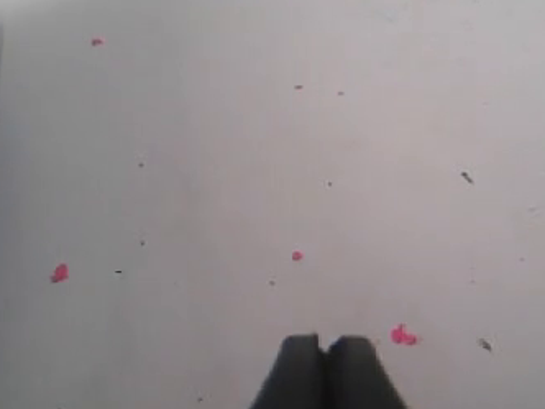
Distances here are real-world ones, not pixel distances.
Q: Between the point at column 202, row 76 and the point at column 40, row 227, what's the distance? A rough figure will do.
A: 110mm.
Q: Between the point at column 345, row 243 and the point at column 521, row 386, what's the distance? A rough figure will do.
A: 87mm.
Q: Between the point at column 133, row 225 and the point at column 227, row 330, what's the distance? A rough figure will do.
A: 76mm.
